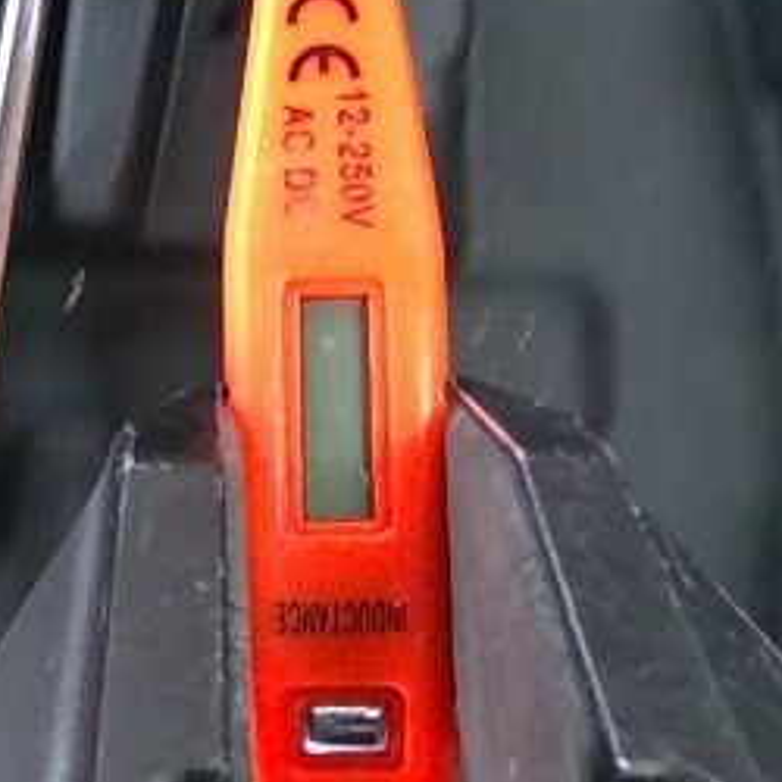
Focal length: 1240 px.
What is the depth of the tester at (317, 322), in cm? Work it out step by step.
Real span: about 1.6 cm
Edges: (228, 325), (446, 318)
Apparent span = sqrt((446 - 228)^2 + (325 - 318)^2) = 218 px
Depth = focal length * real span / apparent span = 1240 * 1.6 / 218 = 9.1 cm
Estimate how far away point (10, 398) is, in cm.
12.6
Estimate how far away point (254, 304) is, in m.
0.091
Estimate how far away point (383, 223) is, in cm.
9.0
